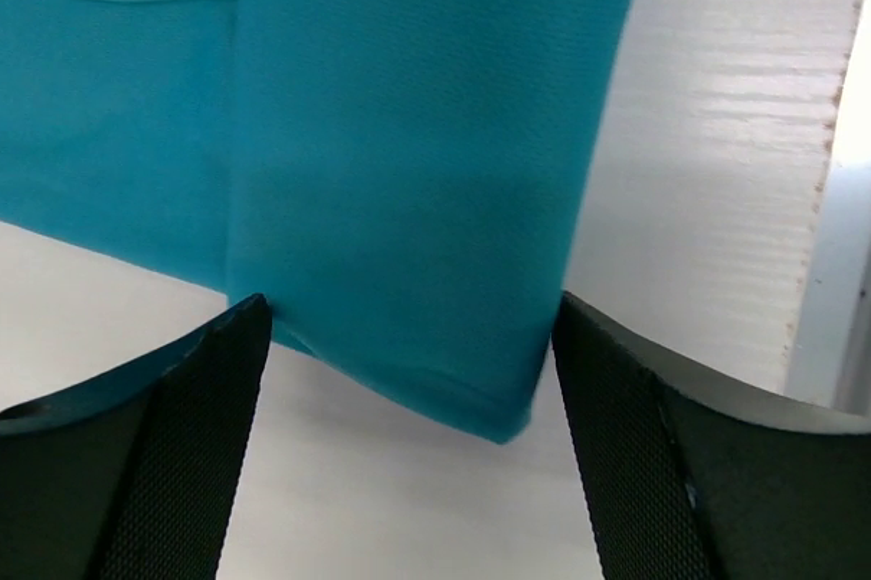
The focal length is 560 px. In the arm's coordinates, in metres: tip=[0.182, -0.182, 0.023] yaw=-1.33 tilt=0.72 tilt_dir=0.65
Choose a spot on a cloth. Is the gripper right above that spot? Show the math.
Cloth: at (341, 127)
Spot straight below the gripper: (408, 305)
Gap right in the picture ≈ -0.013 m
Gap up in the picture ≈ 0.047 m
Picture right, in the arm's axes = (cos(yaw), sin(yaw)) = (cos(-1.33), sin(-1.33)) = (0.238, -0.971)
Picture up, in the arm's axes = (-sin(yaw), cos(yaw)) = (0.971, 0.238)
Move = gap right · picture right + gap up · picture up = -0.013 · (0.238, -0.971) + 0.047 · (0.971, 0.238) = (0.043, 0.024) m
Target = tip + move = (0.182, -0.182) + (0.043, 0.024) = (0.225, -0.158) m
Length of the move = √(0.043² + 0.024²) = 0.049 m
Lined up (within 0.02 m)? 0.049 ≥ 0.02, so no
